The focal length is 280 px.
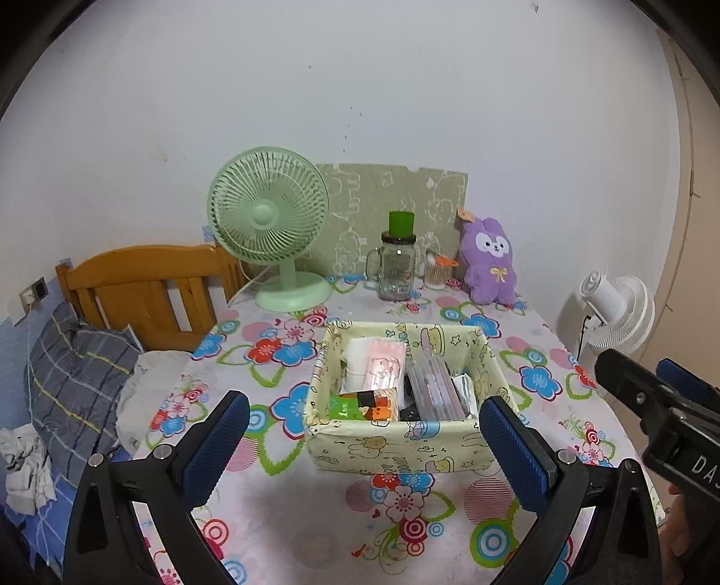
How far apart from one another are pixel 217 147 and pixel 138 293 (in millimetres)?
525

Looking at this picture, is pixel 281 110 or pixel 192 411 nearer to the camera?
pixel 192 411

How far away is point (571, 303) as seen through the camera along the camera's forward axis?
771 mm

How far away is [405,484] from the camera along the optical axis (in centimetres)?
25.2

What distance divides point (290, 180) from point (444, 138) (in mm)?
397

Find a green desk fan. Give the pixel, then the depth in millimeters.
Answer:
(270, 225), 419 millimeters

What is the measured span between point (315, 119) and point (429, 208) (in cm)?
35.2

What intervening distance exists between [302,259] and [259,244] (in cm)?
25.4

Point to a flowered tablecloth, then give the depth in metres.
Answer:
(315, 518), 0.216 metres

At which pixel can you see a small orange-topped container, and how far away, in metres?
[435,272], 0.630 metres

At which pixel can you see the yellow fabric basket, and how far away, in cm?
(396, 443), 21.9 cm

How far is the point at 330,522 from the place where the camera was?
21.4 cm

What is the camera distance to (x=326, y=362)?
0.290 metres

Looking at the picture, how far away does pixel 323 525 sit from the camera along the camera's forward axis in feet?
0.687

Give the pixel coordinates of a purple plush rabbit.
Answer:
(491, 263)

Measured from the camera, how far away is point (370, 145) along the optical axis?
55.1 cm

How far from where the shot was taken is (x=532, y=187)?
1.934 ft

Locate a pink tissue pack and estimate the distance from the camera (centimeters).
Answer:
[381, 370], 31.1 centimeters

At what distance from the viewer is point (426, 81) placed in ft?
1.515

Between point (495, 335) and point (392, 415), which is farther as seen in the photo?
point (495, 335)

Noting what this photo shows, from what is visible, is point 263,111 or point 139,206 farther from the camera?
point 139,206

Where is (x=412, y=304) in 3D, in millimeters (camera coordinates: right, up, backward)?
(107, 20, -585)

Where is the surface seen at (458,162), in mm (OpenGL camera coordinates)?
(231, 367, -569)
